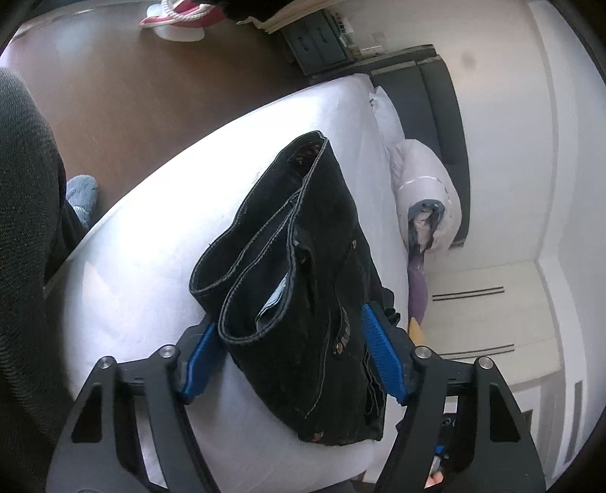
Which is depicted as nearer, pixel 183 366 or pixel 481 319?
pixel 183 366

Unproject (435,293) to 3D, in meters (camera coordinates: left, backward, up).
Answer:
(-1.940, -2.864, -0.653)

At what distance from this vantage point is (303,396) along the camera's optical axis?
0.122 m

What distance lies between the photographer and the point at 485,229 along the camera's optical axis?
214.0 cm

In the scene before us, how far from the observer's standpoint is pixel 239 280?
102 mm

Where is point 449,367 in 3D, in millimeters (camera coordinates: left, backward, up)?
(-57, -66, -45)

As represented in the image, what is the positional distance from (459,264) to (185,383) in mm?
3387

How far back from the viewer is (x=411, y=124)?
1.660m

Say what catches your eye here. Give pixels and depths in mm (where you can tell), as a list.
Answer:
- pillow [386,114]: 1244 mm
- dark headboard [436,114]: 1535 mm
- rolled duvet [428,197]: 1016 mm
- white bed [144,243]

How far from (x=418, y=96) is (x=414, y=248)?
132.4 centimetres

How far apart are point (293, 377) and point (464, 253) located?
318.6cm

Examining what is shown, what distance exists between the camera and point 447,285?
2.817 m

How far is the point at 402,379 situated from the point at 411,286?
1.355 metres

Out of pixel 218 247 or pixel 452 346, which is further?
pixel 452 346

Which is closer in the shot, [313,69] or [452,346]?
[313,69]

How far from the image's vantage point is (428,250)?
4.413 feet

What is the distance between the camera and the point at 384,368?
0.277ft

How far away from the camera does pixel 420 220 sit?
110.8 cm
